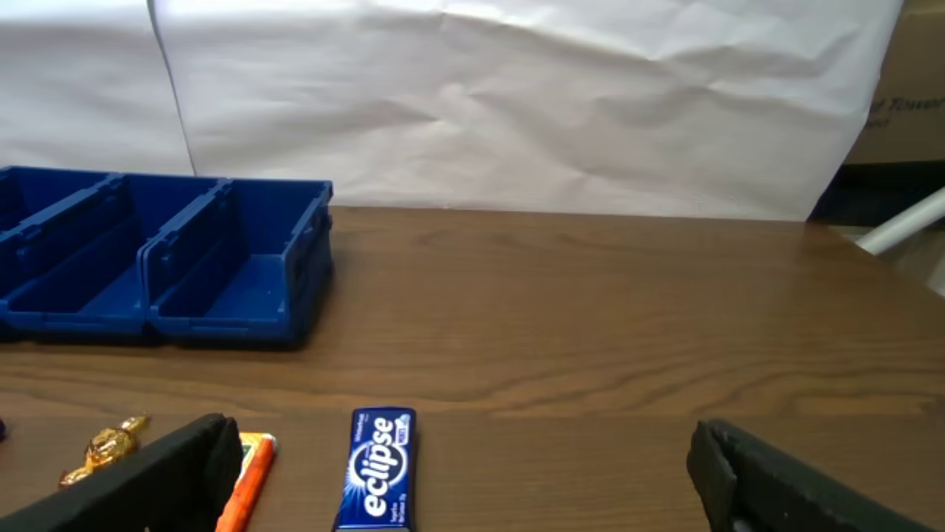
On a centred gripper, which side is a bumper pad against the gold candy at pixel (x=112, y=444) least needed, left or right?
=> Right
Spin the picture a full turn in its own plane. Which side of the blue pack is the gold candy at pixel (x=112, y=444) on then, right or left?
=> Left
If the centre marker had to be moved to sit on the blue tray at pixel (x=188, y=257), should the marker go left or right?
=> Left
